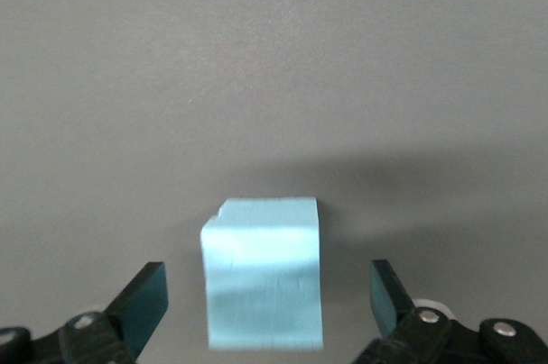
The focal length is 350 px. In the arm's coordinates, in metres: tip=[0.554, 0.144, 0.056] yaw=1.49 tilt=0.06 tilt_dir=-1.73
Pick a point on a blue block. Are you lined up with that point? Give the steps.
Blue block: pixel (259, 244)
Spot straight below the gripper: (269, 283)
Error right in the image ≈ -0.005 m
Error up in the image ≈ 0.020 m
Image right, in the arm's axes = (cos(yaw), sin(yaw)) = (cos(1.49), sin(1.49)) = (0.081, 0.997)
Image up, in the arm's axes = (-sin(yaw), cos(yaw)) = (-0.997, 0.081)
Move = error right × image right + error up × image up = -0.005 × (0.081, 0.997) + 0.020 × (-0.997, 0.081) = (-0.020, -0.003) m
New position = tip + move = (0.554, 0.144) + (-0.020, -0.003) = (0.534, 0.141) m
Distance to move = √((-0.020)² + (-0.003)²) = 0.02022 m
Lined up (within 0.02 m)? 0.02022 ≥ 0.02, so no
